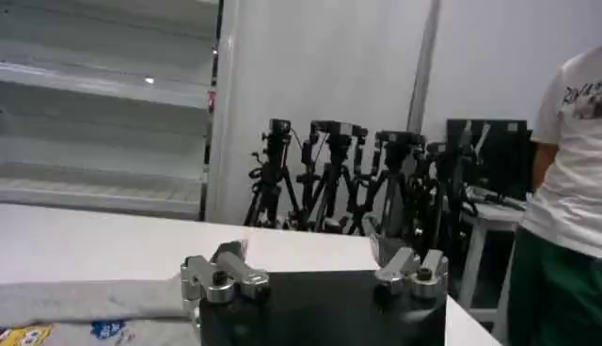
Input: how far point (250, 101) from point (502, 90)
Use m. Answer in JSON.
Output: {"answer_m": 1.56}
Input: Estimate the true distance between point (468, 249) and point (497, 292). Use m. Answer in JSON.
Output: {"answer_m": 0.26}
Input: Am I right that point (468, 249) is closer to the camera than point (502, 90), or not? Answer in JSON.
Output: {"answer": true}
Input: Tell me the distance from the viewpoint to point (497, 292). Use m. Answer in JSON.
Output: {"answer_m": 1.44}
Input: What's the camera's distance to point (76, 61), in m? Answer in JSON.
Output: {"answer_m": 1.29}
Input: What distance is point (250, 101) from the camera at, in m? Answer in JSON.
Output: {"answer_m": 1.61}
Input: Okay, point (423, 231) versus point (347, 24): which one's closer to the camera? Answer in JSON.
Output: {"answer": "point (423, 231)"}
